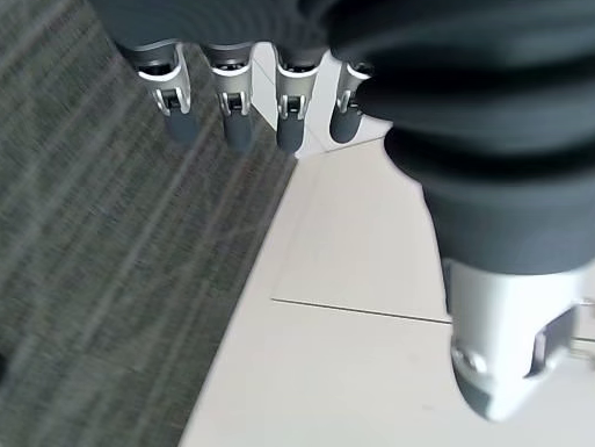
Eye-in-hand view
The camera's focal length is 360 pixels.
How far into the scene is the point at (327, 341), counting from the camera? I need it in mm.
600 millimetres

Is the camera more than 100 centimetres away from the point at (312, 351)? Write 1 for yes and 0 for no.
0

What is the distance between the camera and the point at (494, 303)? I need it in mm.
63 millimetres

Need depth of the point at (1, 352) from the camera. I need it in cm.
48.7 centimetres

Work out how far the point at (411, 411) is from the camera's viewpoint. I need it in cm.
46.3 centimetres

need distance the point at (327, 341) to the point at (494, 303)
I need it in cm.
56.8 centimetres

